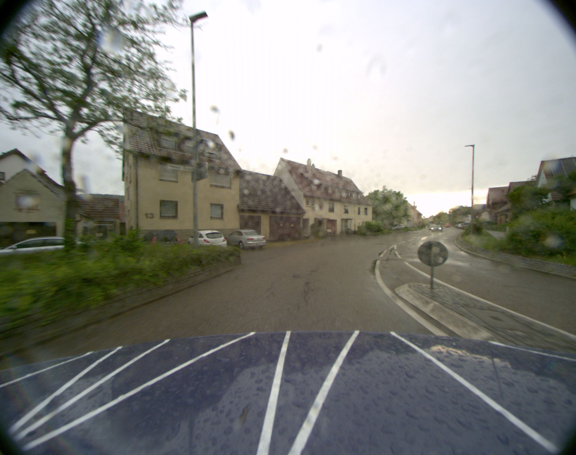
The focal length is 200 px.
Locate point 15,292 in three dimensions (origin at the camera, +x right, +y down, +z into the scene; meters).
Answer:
(-4.19, 0.95, 3.10)

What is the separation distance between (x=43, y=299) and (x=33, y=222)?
13406mm

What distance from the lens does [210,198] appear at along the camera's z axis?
57.7ft

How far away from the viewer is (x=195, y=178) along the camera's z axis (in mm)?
6927

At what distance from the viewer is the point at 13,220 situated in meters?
10.8

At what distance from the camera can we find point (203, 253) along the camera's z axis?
7148mm

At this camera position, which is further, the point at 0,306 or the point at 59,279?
the point at 59,279

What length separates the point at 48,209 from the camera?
38.1 ft

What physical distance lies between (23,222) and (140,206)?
5.31 meters

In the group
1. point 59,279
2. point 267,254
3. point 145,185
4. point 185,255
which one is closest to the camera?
point 59,279

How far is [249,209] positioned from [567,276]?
62.2 feet

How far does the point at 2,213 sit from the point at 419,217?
93153 mm

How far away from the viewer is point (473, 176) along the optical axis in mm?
17097

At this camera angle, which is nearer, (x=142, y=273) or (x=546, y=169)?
(x=142, y=273)

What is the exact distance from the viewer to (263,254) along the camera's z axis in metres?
13.2

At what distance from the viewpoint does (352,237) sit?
2722 cm

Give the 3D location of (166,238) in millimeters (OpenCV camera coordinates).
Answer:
(-7030, 526, 11618)

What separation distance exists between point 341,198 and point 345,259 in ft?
70.7

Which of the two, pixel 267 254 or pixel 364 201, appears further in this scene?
pixel 364 201

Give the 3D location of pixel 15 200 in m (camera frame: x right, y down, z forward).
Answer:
(-14.64, -1.59, 10.83)

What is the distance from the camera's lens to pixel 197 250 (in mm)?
7858

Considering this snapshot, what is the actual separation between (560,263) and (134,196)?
74.4 feet

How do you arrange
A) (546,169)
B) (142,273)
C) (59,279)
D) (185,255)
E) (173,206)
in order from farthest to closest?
(546,169) → (173,206) → (185,255) → (142,273) → (59,279)
